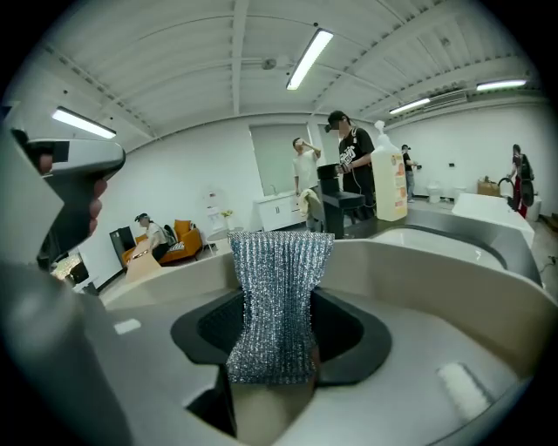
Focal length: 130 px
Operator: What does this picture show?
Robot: A fisheye view from a gripper holding a shiny silver piece of material in a white room where several people are standing or sitting in the background.
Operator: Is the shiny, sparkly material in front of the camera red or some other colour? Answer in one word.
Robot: Silver
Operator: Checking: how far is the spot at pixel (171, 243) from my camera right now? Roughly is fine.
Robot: about 204 centimeters
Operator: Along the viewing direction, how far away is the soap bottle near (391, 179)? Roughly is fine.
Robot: about 29 centimeters
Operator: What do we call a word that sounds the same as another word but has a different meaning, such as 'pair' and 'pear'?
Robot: Words like these are called homophones.
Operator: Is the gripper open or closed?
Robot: Closed on a silvery item
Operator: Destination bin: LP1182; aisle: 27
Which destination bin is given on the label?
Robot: LP1182
